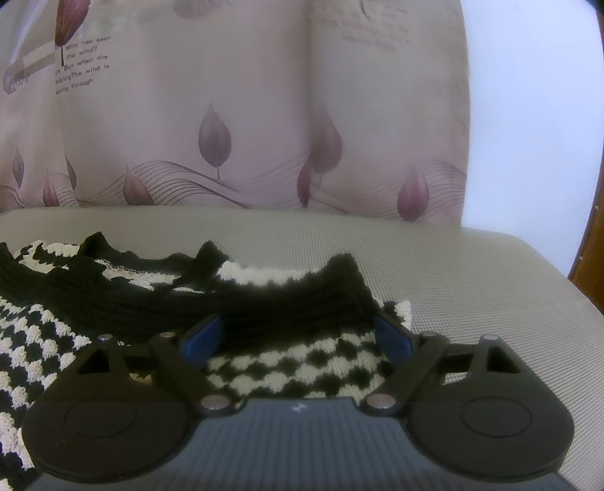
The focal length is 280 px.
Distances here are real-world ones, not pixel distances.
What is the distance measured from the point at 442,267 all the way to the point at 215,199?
0.325 meters

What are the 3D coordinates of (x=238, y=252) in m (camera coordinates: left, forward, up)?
(0.062, 0.279, 0.002)

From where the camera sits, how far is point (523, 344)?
0.170 metres

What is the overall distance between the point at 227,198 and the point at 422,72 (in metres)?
0.332

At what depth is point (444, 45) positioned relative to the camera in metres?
0.266

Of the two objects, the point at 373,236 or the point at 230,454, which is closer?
the point at 230,454

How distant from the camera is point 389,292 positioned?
0.236 meters

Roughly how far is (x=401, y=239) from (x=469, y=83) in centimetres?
26.6

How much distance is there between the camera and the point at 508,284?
252 mm

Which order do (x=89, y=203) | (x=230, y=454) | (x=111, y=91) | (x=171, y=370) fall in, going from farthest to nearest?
1. (x=89, y=203)
2. (x=111, y=91)
3. (x=171, y=370)
4. (x=230, y=454)

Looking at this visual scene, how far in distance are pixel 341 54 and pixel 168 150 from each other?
0.276m

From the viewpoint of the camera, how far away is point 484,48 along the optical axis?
0.269m

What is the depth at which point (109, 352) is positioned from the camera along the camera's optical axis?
7.1 cm

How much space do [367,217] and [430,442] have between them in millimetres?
368

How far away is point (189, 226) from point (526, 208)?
1.835 feet

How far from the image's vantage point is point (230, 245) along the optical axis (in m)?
0.291

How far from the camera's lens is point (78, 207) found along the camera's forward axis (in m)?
0.394

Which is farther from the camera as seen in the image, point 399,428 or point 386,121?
point 386,121

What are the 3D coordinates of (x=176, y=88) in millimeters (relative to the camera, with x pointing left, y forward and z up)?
(175, 320, 235)

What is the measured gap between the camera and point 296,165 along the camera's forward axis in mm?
376

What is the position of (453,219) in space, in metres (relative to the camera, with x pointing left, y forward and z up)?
(-0.249, 0.403, 0.056)

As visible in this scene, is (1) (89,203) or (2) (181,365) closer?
(2) (181,365)

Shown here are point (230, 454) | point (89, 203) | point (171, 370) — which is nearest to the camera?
point (230, 454)
